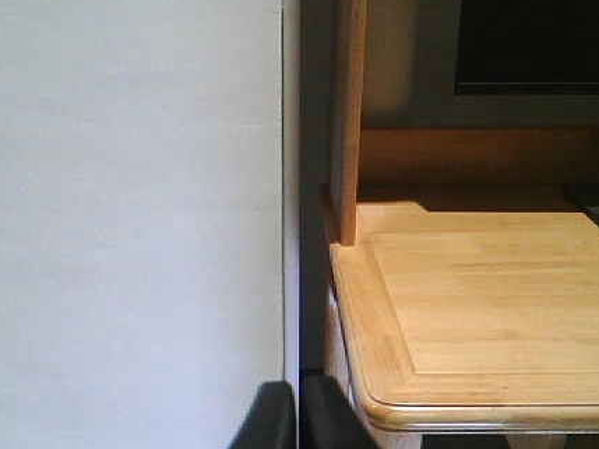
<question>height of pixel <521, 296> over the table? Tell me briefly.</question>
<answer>It's 0.000m up.</answer>
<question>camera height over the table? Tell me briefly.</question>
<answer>The camera is at 0.298m.</answer>
